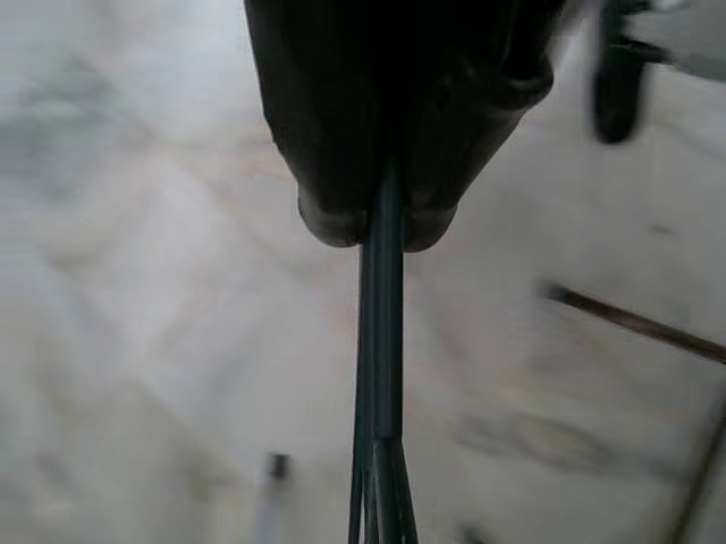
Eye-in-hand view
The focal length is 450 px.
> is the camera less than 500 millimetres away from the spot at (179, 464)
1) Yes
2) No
2)
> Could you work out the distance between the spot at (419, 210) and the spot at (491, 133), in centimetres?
1.8 centimetres
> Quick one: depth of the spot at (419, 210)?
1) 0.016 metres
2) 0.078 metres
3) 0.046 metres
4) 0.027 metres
2)
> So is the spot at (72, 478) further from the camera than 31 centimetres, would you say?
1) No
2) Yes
2)
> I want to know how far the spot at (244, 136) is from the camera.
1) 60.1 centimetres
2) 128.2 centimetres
1)
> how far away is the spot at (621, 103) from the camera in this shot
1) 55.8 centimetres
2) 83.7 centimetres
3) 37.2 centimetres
1)
